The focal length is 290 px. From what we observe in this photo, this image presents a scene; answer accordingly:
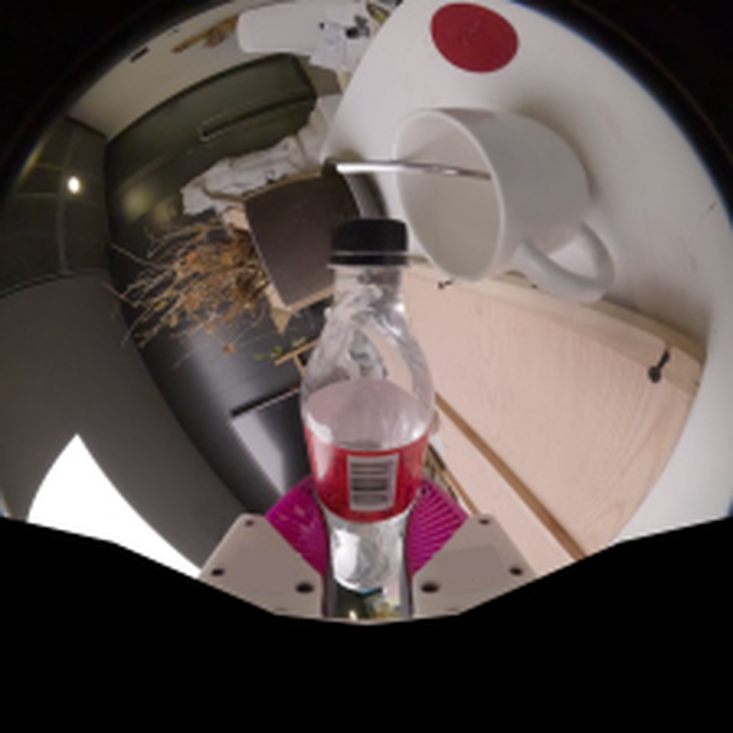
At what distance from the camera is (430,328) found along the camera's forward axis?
437 mm

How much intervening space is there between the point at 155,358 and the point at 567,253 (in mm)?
3004

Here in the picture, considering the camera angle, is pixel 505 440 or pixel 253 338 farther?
pixel 253 338

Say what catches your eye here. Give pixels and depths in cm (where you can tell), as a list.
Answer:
- wooden counter (541, 410): 23.2 cm
- white mug (499, 181): 7.8 cm
- clear plastic water bottle (368, 400)

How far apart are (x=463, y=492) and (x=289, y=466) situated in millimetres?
2646

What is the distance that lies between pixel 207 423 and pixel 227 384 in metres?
0.515

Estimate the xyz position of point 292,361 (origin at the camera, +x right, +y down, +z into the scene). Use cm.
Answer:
(-69.9, -3.1, 259.2)

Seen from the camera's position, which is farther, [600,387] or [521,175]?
[600,387]

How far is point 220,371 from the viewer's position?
2431 mm

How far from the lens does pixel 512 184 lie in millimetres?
80

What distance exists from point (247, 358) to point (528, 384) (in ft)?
8.403

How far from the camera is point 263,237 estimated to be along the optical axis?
0.373 metres

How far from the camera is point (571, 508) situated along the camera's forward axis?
0.698 feet

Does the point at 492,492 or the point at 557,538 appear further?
the point at 492,492

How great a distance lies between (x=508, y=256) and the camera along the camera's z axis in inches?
4.01

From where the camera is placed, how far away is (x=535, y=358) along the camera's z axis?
217mm

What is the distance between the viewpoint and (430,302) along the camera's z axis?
1.287ft

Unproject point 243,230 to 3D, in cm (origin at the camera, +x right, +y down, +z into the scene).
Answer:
(-21.9, -23.6, 42.8)
